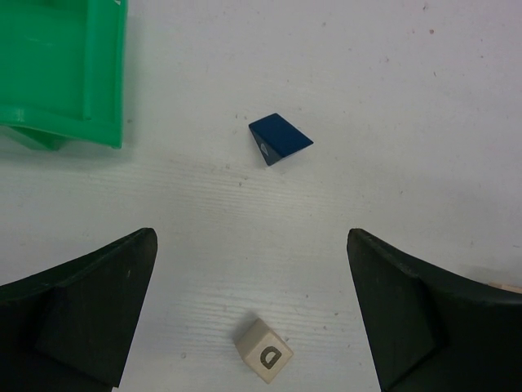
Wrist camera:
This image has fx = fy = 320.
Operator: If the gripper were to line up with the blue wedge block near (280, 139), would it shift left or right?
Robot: right
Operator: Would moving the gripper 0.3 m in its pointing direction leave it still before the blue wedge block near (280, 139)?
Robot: No.
